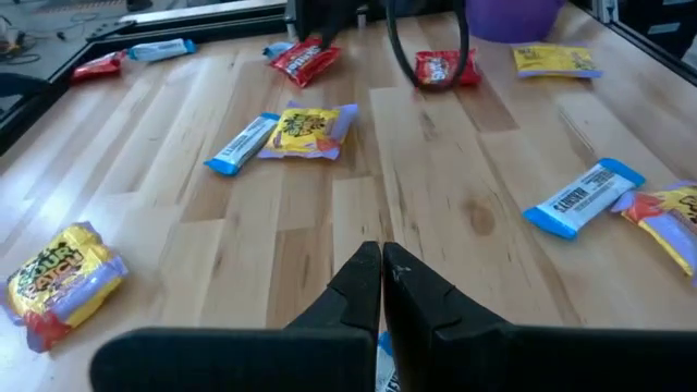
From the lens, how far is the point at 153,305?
23.6 cm

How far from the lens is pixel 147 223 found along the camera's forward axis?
29.0 centimetres

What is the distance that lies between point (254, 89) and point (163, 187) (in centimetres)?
17.3

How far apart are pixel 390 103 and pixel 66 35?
409.8 cm

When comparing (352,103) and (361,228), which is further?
(352,103)

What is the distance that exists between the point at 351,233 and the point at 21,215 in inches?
11.83

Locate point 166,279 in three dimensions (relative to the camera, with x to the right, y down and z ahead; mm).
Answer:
(-131, 57, 250)

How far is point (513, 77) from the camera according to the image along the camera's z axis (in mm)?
388

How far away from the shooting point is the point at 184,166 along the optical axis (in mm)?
339

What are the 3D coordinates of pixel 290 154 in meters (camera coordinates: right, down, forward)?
(-0.055, -0.041, 0.320)

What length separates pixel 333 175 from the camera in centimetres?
30.7

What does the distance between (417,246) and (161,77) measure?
0.431 meters

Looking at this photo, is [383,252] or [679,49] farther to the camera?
[679,49]

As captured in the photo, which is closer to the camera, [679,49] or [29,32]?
[679,49]

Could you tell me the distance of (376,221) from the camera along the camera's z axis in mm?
267

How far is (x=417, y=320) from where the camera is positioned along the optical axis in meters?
0.067

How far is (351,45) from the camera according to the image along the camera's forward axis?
19.16 inches
